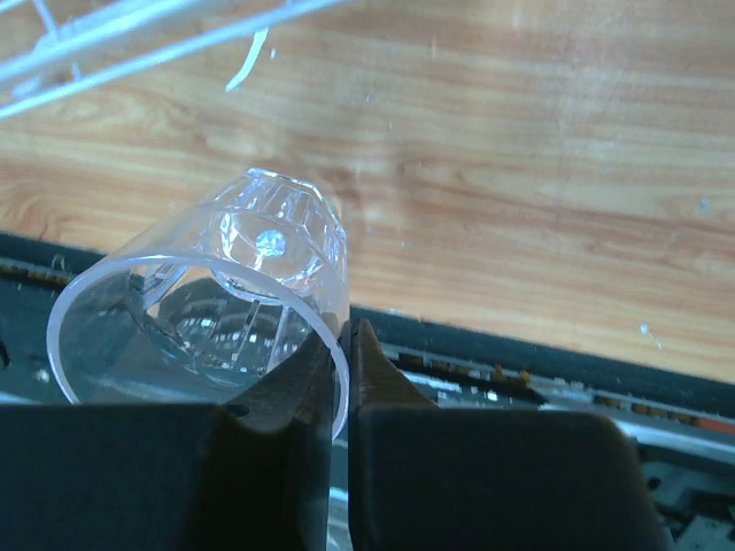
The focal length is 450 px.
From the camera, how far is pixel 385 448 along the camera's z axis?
3.2cm

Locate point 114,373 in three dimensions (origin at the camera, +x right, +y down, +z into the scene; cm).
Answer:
(-7.9, 3.2, 14.1)

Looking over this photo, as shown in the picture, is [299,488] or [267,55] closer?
[299,488]

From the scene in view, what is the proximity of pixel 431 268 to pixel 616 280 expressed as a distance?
0.078 meters

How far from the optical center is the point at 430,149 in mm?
179

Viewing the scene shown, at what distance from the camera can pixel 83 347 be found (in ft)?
0.430

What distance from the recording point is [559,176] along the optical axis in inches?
6.75

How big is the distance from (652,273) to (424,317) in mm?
99

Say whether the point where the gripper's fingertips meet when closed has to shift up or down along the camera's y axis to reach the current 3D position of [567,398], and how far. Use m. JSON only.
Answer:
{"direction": "down", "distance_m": 0.047}

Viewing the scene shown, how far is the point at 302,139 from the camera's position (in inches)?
7.48

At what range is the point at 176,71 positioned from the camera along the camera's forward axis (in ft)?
0.619

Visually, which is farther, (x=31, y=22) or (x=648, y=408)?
(x=648, y=408)

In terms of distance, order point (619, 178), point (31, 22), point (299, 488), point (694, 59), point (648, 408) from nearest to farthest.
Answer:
1. point (299, 488)
2. point (694, 59)
3. point (619, 178)
4. point (31, 22)
5. point (648, 408)

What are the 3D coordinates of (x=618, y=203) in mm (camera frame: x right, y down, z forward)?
(98, -27, 171)

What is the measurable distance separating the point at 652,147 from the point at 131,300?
0.619 ft

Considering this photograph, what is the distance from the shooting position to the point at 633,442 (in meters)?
0.227

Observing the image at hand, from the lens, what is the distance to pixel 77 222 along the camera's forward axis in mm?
246

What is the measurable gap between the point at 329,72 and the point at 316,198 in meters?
0.051

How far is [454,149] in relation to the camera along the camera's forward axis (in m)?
0.177

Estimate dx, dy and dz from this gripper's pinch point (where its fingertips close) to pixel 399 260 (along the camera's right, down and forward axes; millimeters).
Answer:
(23, -25, 59)

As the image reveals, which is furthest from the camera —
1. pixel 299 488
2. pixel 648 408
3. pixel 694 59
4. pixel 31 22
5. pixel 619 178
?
pixel 648 408

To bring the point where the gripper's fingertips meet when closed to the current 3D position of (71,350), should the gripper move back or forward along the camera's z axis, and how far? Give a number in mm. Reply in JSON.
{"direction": "back", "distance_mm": 21}

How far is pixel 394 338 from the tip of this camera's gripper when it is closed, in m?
0.097

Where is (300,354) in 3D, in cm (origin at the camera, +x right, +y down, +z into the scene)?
(-1.6, 2.0, 11.1)

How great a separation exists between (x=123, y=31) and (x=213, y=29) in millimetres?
42

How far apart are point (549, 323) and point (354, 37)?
147mm

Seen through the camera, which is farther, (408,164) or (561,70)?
(408,164)
